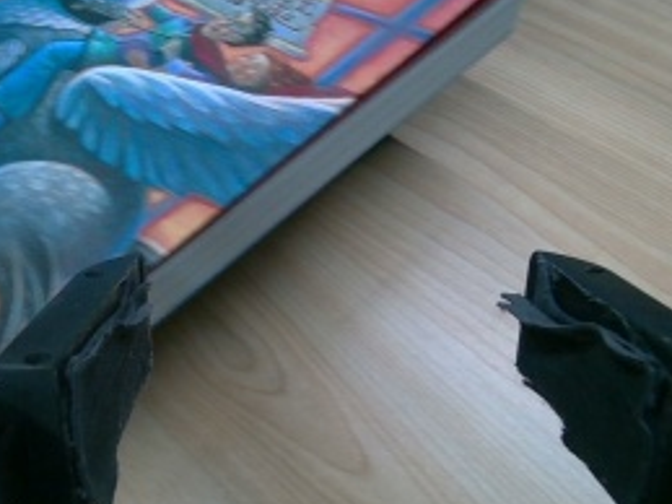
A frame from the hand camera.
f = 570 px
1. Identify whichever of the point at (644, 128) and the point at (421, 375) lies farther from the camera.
The point at (644, 128), I'd say.
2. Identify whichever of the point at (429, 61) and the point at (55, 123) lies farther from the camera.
The point at (429, 61), I'd say.
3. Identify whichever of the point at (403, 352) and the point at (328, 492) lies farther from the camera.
The point at (403, 352), I'd say.
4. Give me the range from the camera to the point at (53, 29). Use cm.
About 18.4cm from the camera.
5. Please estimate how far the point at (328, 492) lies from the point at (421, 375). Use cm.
Estimated: 4.9cm.
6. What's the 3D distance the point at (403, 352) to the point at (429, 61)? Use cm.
About 9.8cm.
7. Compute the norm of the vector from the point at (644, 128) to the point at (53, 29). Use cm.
The distance is about 24.5cm.
